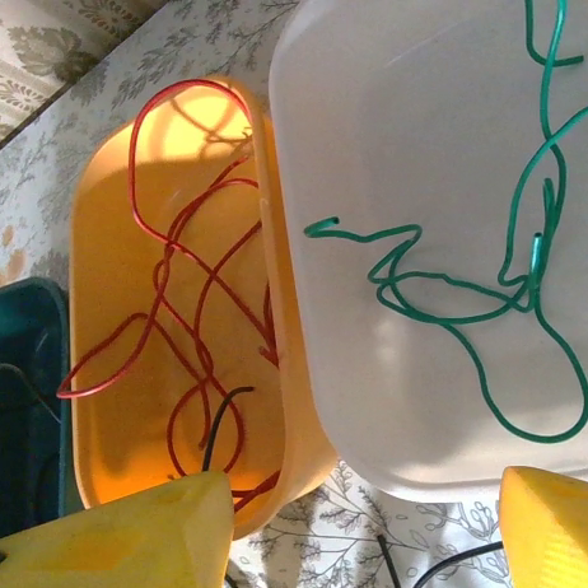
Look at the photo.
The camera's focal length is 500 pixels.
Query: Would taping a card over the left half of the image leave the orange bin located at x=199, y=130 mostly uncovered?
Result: no
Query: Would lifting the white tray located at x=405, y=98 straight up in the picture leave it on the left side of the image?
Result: no
